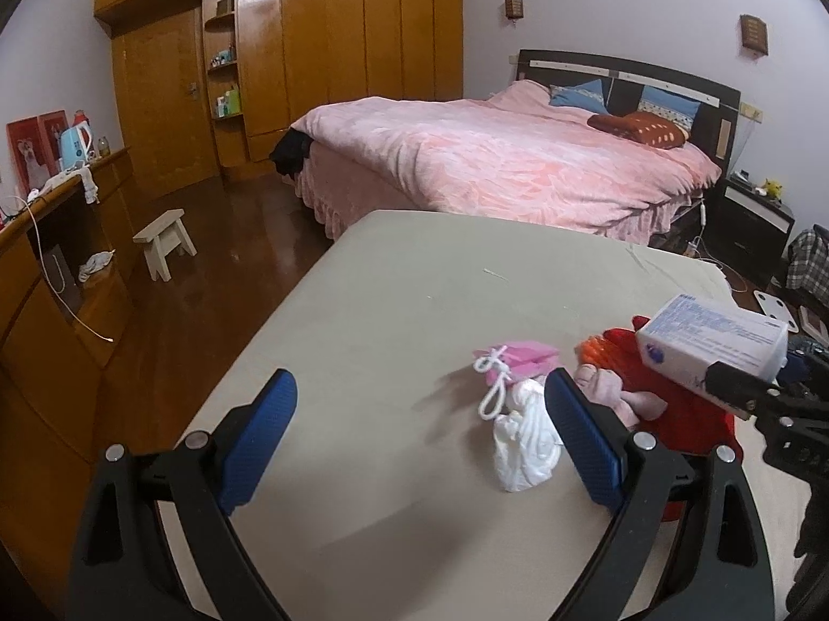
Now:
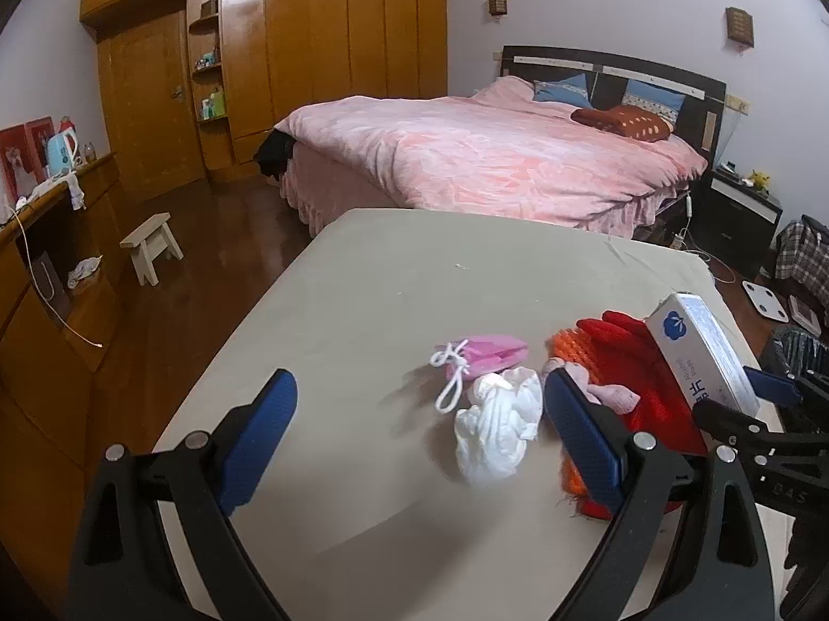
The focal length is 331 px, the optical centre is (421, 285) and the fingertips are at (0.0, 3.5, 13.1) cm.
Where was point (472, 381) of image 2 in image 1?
[511, 387]
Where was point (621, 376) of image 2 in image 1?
[650, 383]
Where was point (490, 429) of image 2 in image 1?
[531, 435]
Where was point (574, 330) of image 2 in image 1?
[603, 337]
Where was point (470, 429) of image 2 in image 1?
[511, 434]
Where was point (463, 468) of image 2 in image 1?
[501, 473]
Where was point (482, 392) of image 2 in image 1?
[522, 398]
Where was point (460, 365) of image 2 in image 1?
[502, 371]
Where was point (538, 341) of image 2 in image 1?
[568, 347]
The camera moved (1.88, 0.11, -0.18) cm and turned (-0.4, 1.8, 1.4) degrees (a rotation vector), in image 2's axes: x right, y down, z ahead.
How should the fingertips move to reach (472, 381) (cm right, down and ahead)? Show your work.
Same point in image 1: (511, 387)
Lens distortion: too large to triangulate
Depth by eye ≈ 19.6 cm
Right of the camera ≈ 3.1 cm
Down from the camera ≈ 5.9 cm
From the fingertips = (right, down, depth) - fingertips = (3.1, 5.9, 19.6) - (0.0, 3.5, 13.1) = (3.1, 2.4, 6.5) cm
Between the fingers? no
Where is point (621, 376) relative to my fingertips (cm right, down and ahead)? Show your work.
Same point in image 1: (650, 383)
Lens distortion: too large to triangulate
Depth by eye ≈ 19.9 cm
Right of the camera ≈ 14.3 cm
Down from the camera ≈ 6.5 cm
From the fingertips = (right, down, depth) - fingertips = (14.3, 6.5, 19.9) - (0.0, 3.5, 13.1) = (14.3, 3.0, 6.8) cm
Between the fingers? no
